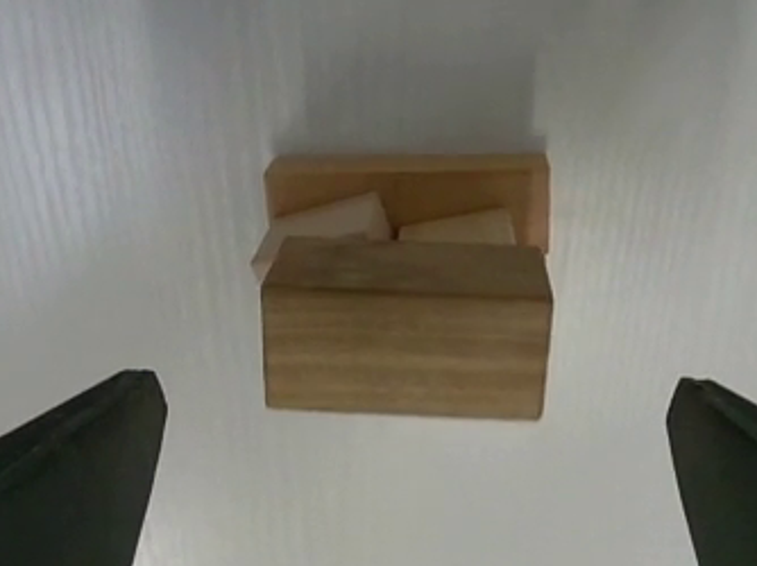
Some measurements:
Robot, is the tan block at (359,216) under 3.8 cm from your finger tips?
Nope.
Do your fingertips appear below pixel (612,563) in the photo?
Nope.
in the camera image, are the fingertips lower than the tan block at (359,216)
Yep.
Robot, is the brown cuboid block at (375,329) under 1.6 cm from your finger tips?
Nope.
